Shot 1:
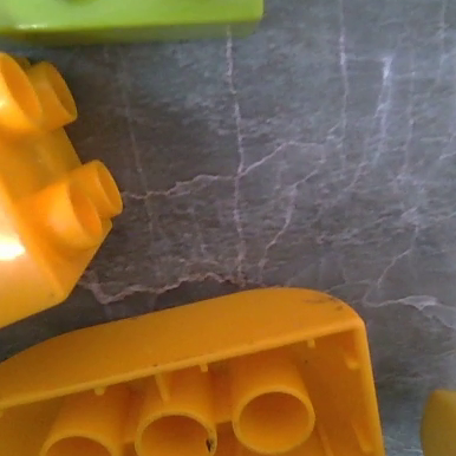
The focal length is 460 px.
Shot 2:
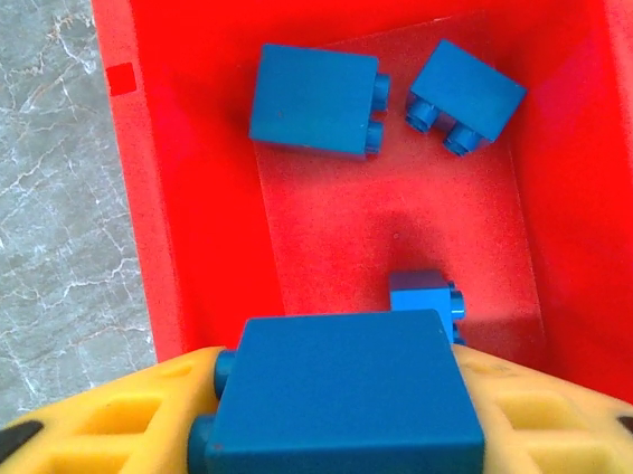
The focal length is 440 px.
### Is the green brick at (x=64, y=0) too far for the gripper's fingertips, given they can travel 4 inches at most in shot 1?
no

